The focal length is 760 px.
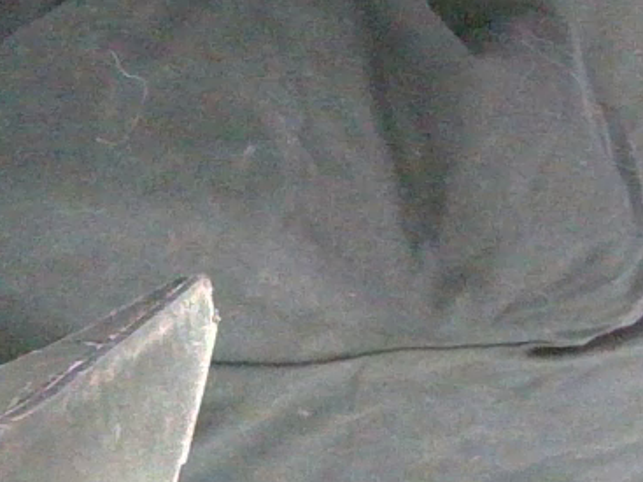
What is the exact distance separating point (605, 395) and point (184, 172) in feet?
0.638

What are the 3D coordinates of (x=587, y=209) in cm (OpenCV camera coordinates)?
(8.6, -1.0, 23.4)

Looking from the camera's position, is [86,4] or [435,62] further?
[435,62]

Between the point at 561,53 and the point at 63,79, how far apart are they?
13.3 centimetres

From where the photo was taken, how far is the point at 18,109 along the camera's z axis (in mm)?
176

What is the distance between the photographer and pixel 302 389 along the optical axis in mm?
243

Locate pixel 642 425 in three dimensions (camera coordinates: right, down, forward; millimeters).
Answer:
(137, 79, 311)

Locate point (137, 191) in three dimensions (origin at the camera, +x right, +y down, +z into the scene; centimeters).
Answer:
(-4.4, -1.2, 19.3)

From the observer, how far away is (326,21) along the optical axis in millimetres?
189

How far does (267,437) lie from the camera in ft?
0.811

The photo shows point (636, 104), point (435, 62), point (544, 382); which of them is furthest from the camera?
point (544, 382)

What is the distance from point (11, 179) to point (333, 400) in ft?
0.393

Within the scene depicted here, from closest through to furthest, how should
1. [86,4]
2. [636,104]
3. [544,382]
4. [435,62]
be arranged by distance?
[86,4]
[435,62]
[636,104]
[544,382]

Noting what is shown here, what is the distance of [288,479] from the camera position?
10.23 inches

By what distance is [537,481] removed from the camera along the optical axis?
308 millimetres

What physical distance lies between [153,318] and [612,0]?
16.3 cm

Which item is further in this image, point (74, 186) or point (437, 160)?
point (437, 160)

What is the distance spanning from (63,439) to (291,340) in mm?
136

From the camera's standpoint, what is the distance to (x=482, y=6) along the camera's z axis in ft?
0.655

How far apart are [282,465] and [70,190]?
119 millimetres

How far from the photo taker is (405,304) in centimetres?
23.3

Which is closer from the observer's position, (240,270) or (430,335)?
(240,270)

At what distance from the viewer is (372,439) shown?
0.264 metres
